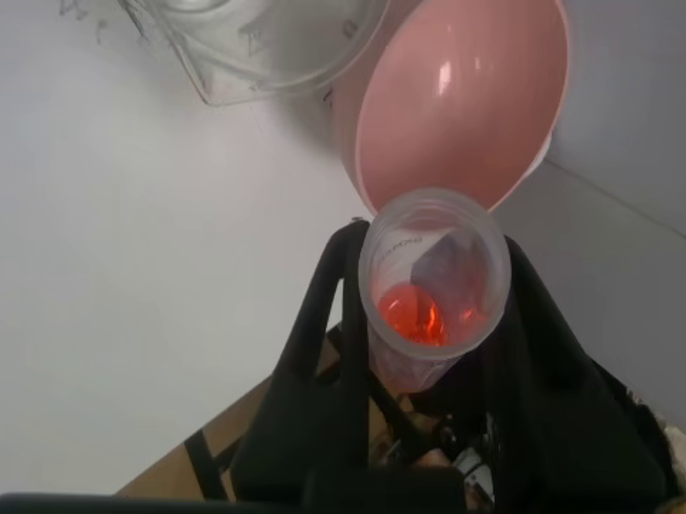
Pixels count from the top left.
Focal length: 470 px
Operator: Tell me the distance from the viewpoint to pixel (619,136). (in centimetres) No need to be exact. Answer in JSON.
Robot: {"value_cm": 35}
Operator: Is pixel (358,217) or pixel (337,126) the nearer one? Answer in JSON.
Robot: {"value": "pixel (337,126)"}
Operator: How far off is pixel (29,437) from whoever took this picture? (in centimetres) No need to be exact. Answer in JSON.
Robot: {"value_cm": 31}
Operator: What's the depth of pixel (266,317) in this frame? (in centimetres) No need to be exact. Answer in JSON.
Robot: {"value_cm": 36}
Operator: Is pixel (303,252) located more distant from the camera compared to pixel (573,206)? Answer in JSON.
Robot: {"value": false}
